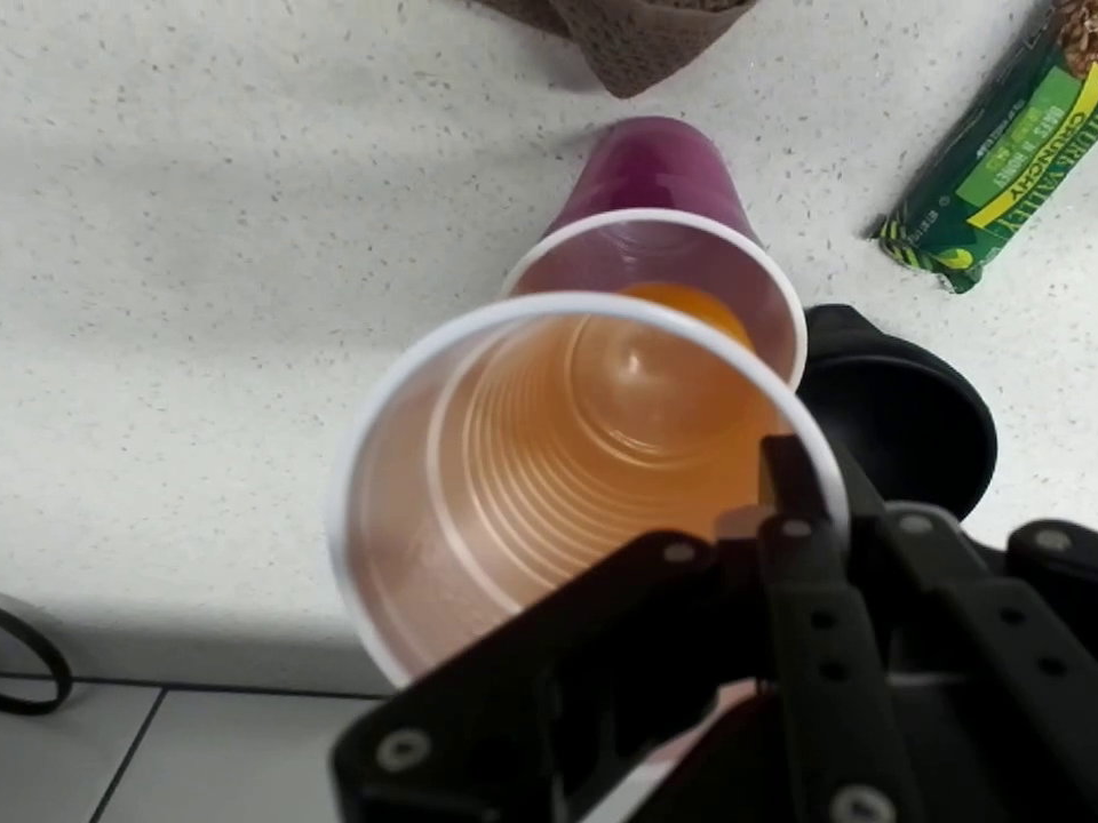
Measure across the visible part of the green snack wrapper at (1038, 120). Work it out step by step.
Physical size ≈ 4.2 cm
Edges: (993, 81), (1081, 157)
Size in pixels = √((1081 − 993)² + (157 − 81)²) = 116 px
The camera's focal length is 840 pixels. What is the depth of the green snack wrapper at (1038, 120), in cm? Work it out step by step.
Depth = focal length × physical size / size in pixels = 840 × 4.2 / 116 = 30.4 cm
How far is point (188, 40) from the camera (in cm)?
31.3
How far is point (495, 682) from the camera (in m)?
0.096
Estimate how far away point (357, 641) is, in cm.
54.1
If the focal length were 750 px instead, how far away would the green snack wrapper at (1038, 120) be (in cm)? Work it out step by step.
Depth = focal length × physical size / size in pixels = 750 × 4.2 / 116 = 27.2 cm
